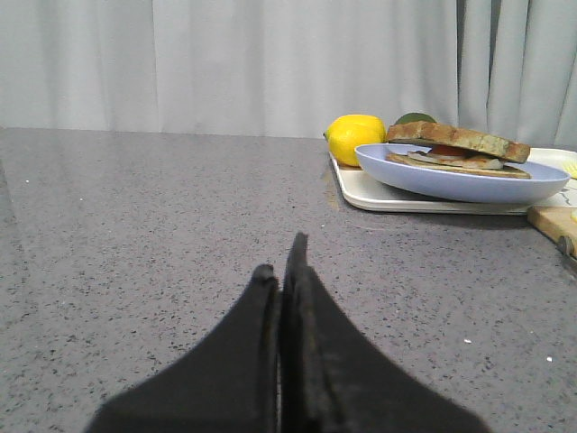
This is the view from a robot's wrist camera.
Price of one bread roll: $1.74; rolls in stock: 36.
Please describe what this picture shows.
The picture shows a speckled grey countertop with a sandwich on a light blue plate, a yellow fruit-like object behind it, a pale curtain in the background and a dark gripper in the foreground.
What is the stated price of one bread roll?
The stated price of one bread roll is $1.74.
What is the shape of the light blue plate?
The light blue plate is round.
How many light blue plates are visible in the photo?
There is one light blue plate.
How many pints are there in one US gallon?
Eight pints
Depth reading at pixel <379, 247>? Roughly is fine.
15 in.
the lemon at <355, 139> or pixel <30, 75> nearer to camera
The lemon at <355, 139>.
